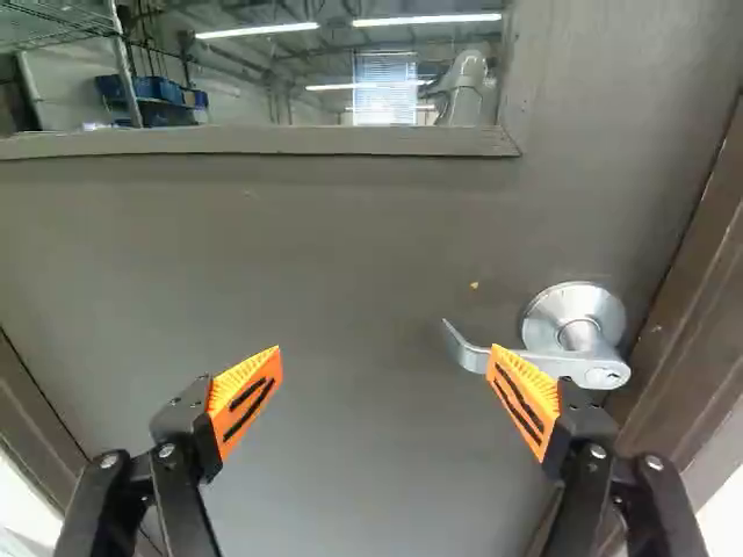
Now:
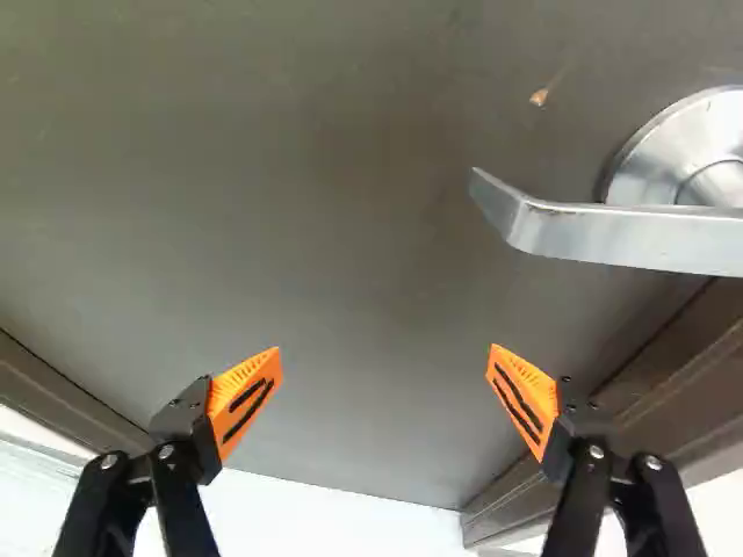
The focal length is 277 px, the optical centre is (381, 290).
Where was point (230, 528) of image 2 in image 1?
out of view
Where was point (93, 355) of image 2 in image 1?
[131, 436]
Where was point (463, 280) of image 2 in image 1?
[446, 379]
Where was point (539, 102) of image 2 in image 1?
[474, 286]
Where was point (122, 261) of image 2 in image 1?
[198, 358]
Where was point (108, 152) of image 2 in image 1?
[220, 291]
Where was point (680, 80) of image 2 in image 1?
[547, 275]
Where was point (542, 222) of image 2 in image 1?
[475, 352]
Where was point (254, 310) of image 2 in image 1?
[290, 398]
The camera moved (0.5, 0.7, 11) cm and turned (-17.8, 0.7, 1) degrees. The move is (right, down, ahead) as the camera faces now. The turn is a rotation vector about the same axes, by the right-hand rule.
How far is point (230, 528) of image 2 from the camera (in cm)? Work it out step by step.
In image 1: out of view, so can't triangulate
Depth ≈ 73.7 cm
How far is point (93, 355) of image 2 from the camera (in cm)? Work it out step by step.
In image 1: (131, 436)
Lens distortion: small
Without the rotation = (131, 436) rotated by (17.8, -0.7, -1) degrees = (153, 344)
Disparity in x = 153 − 93 = 60 px
Pixels from centre = 153 − 381 = -228 px
Depth = (focal length × move right − pixels from centre × move ahead) ÷ disparity = (277 × 0.5 − (-228) × 11) ÷ 60 = (138.5 − (-2508)) ÷ 60 = 2646.5 ÷ 60 = 44.1 cm
